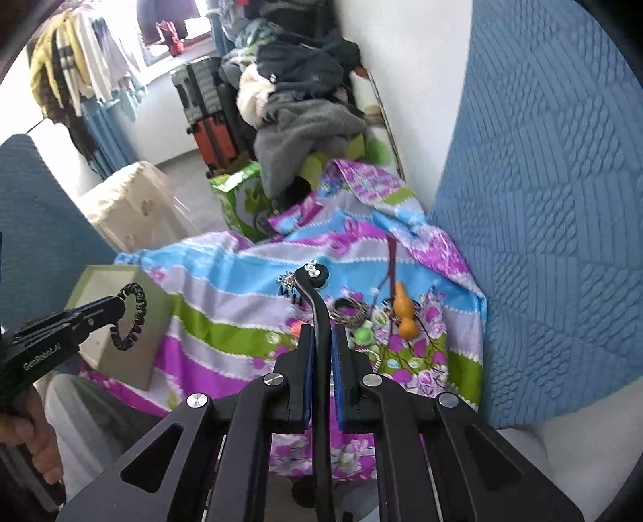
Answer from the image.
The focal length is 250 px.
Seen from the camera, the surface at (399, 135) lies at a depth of 0.642 m.
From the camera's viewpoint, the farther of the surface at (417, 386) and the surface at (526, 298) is the surface at (417, 386).
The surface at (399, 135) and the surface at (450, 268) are 0.539 m apart.
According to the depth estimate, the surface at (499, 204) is 0.203 m from the camera.
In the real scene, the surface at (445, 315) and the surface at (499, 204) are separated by 0.164 m, point to point.
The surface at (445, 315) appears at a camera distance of 0.297 m.
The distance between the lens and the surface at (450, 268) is 0.292 m.
